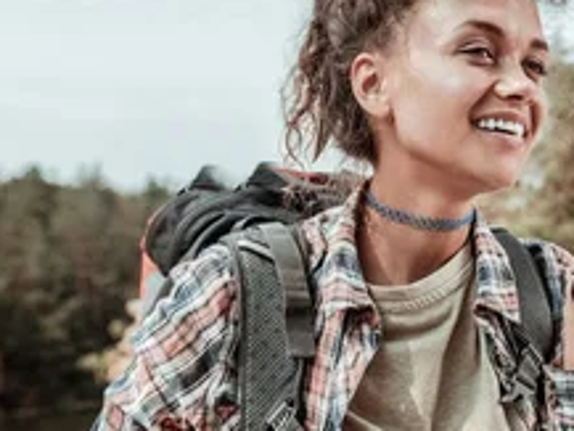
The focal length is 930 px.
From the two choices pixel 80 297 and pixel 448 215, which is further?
pixel 80 297

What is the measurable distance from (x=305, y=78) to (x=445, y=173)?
1.58 feet

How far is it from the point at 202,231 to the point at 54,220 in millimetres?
60137

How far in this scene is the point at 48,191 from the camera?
217 ft

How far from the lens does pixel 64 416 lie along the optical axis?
49310 millimetres

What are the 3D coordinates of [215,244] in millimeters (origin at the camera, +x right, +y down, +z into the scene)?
(-104, 47, 1490)

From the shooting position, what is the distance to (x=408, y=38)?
1502 mm

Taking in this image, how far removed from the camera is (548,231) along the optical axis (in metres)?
14.6

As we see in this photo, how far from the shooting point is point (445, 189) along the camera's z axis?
1.46m

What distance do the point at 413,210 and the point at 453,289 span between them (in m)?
0.14

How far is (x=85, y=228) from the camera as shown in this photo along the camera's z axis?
58095 millimetres

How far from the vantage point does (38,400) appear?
50.8 meters

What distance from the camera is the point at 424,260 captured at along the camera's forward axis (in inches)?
60.1

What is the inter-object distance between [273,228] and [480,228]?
0.35 m

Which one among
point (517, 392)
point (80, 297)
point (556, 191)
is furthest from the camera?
point (80, 297)

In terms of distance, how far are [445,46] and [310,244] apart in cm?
37

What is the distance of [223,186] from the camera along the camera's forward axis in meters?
1.77

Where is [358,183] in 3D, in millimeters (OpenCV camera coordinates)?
(128, -55, 1654)

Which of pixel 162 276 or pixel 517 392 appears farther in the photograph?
pixel 162 276

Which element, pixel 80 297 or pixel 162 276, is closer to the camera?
pixel 162 276

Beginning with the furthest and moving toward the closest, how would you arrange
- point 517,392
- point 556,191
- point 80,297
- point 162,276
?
point 80,297 > point 556,191 > point 162,276 > point 517,392

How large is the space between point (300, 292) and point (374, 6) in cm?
52

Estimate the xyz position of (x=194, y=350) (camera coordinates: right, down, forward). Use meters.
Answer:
(-0.13, 0.19, 1.36)
